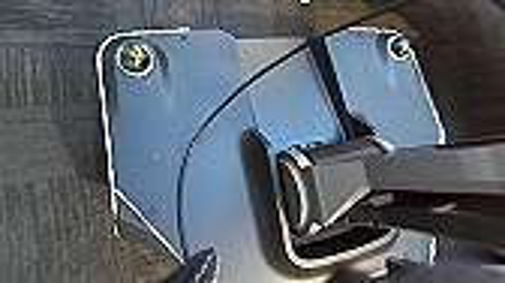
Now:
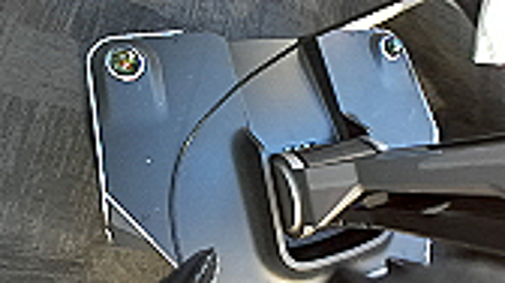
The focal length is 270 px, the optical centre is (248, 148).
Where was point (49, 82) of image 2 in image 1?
[35, 158]
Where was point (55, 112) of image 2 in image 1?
[55, 186]
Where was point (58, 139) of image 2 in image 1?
[70, 211]
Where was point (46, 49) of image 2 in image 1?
[16, 125]
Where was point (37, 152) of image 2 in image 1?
[55, 230]
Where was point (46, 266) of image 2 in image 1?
out of view
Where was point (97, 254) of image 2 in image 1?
out of view
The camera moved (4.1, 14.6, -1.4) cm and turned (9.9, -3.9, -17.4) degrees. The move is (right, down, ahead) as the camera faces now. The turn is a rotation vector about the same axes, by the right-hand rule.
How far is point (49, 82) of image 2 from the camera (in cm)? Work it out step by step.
In image 1: (35, 158)
Lens distortion: small
Without the rotation = (35, 158) rotated by (-9.9, 3.9, 17.4) degrees = (62, 144)
Shift in y = 144 - 82 = 62 px
Pixels from centre = 144 - 148 = -4 px
Depth = (focal length × move down - pixels from centre × move ahead) / shift = (270 × 14.6 - (-4) × (-1.4)) / 62 = (3942 - 5.6) / 62 = 3936.4 / 62 = 63.5 cm
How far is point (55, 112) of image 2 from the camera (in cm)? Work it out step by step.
In image 1: (55, 186)
Lens distortion: small
Without the rotation = (55, 186) rotated by (-9.9, 3.9, 17.4) degrees = (69, 175)
Shift in y = 175 - 112 = 63 px
Pixels from centre = 175 - 148 = 27 px
Depth = (focal length × move down - pixels from centre × move ahead) / shift = (270 × 14.6 - 27 × (-1.4)) / 63 = (3942 - (-37.8)) / 63 = 3979.8 / 63 = 63.2 cm
